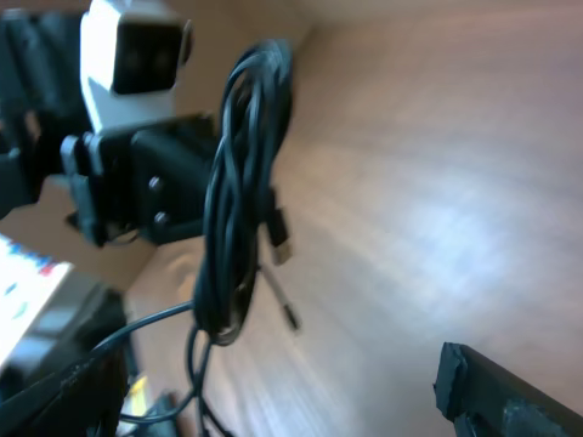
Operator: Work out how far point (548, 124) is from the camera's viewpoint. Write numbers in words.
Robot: forty centimetres
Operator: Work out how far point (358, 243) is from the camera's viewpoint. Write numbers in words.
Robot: fifty centimetres
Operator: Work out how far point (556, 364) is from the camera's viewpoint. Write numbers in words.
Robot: thirty centimetres
